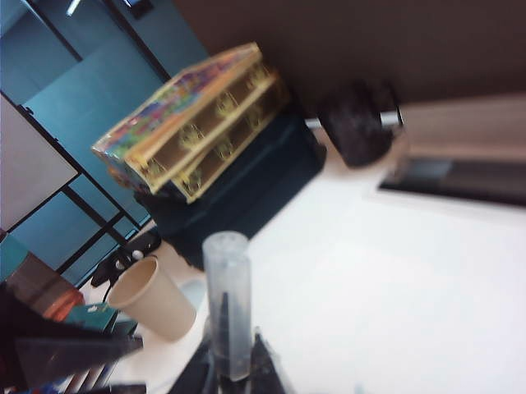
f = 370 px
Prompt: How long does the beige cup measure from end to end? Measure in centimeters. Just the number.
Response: 11.1

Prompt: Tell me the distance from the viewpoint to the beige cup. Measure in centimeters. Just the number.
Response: 43.2

